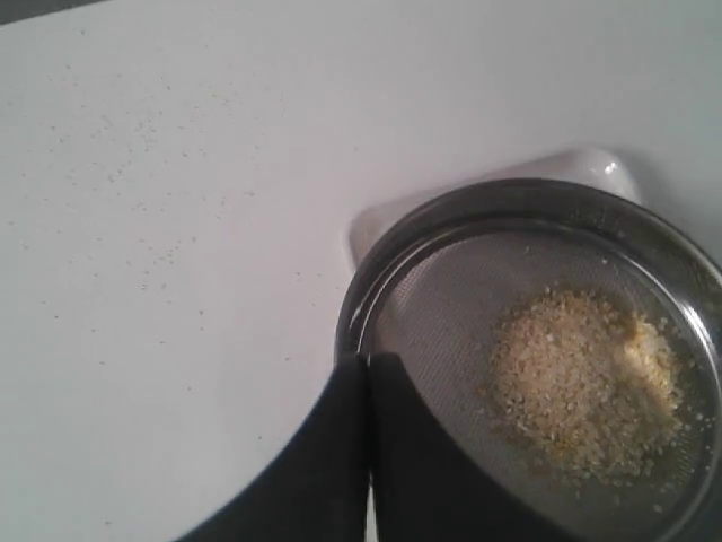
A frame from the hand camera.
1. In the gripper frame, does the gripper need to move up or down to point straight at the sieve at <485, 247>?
down
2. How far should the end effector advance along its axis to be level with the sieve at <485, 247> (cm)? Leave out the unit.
22.9
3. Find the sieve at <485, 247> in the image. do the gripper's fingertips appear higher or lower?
lower
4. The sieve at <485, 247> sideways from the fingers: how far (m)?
0.078 right
